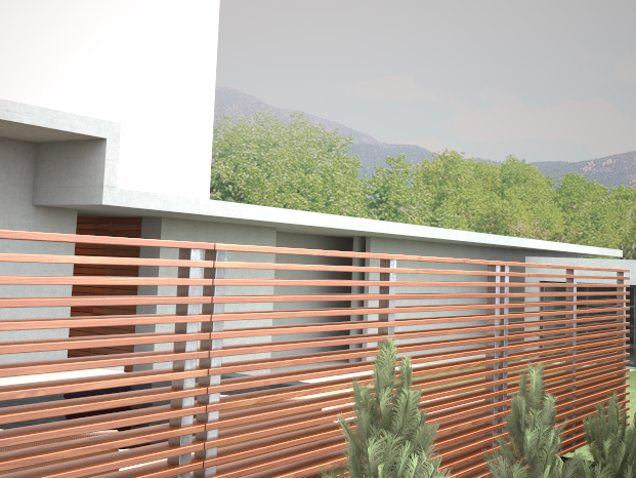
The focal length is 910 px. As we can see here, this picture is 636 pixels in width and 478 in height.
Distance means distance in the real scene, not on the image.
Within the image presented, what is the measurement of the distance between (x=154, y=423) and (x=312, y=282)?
4.83m

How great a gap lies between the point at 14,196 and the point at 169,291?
361cm

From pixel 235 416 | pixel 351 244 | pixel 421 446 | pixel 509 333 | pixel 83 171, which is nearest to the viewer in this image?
pixel 421 446

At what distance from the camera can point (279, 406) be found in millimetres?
5013

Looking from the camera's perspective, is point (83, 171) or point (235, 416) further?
point (83, 171)

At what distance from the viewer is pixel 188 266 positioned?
426cm

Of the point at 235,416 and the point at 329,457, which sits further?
the point at 329,457

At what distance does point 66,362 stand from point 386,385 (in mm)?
1467

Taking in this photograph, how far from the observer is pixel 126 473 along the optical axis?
13.4 ft

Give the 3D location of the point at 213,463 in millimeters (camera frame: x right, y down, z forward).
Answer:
(-501, 1067, 4444)

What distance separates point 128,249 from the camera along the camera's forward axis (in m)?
17.0

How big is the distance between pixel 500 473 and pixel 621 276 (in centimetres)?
536

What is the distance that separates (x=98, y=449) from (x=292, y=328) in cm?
141

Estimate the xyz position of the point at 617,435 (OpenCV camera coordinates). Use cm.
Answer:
(236, 154, 731)

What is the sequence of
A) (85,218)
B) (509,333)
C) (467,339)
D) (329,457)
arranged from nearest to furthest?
(329,457) < (467,339) < (509,333) < (85,218)

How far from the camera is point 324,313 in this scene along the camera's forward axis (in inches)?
205

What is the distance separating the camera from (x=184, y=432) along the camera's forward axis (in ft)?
14.0

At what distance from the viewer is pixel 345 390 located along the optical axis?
10498 mm

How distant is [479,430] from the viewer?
23.1ft

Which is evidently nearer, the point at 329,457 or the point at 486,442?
the point at 329,457

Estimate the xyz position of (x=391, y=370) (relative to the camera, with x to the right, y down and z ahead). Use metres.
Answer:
(0.34, 0.61, 4.27)

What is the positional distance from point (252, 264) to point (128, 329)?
12.9m

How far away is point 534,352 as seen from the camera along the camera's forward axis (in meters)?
8.03
